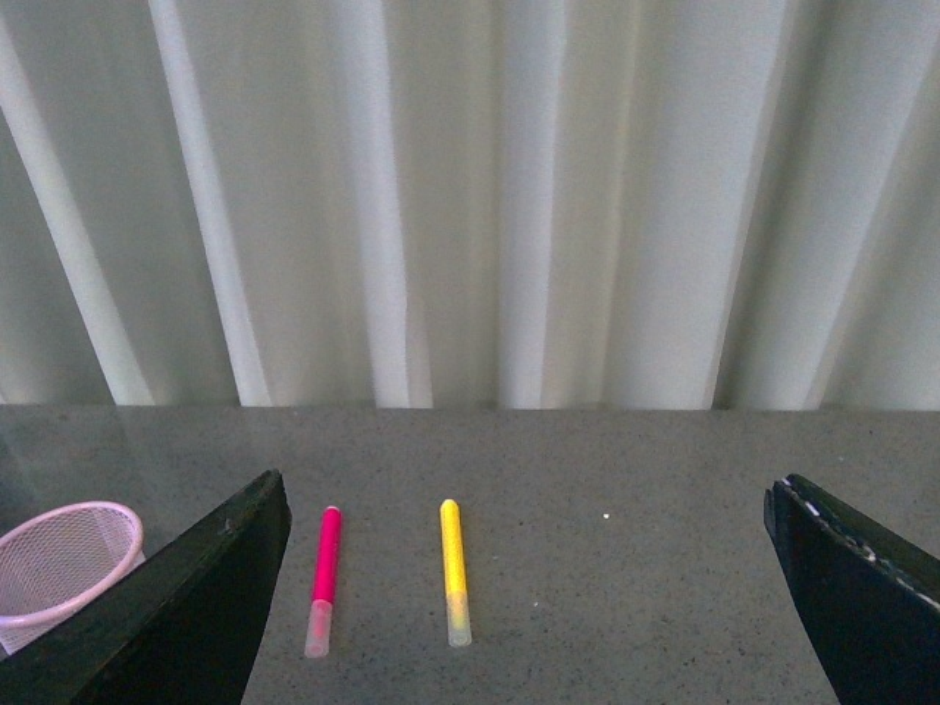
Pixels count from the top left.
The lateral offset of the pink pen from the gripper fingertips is 115 millimetres to the left.
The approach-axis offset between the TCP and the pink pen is 212 millimetres.
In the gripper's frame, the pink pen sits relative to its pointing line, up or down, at 285 millimetres down.
